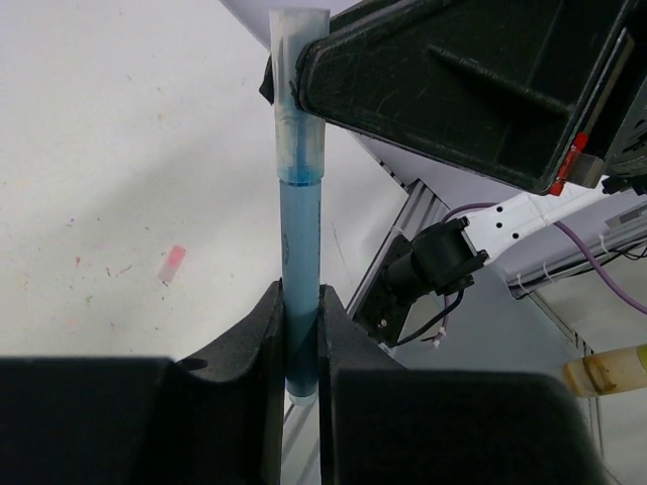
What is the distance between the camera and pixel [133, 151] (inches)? 17.6 in
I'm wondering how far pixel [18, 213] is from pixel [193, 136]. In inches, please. 8.7 in
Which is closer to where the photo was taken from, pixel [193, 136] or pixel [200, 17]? Pixel [193, 136]
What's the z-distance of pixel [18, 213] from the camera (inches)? 13.7 in
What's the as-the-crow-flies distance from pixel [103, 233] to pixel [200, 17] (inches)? 17.2 in
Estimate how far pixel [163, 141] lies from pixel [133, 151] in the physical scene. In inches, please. 1.6 in
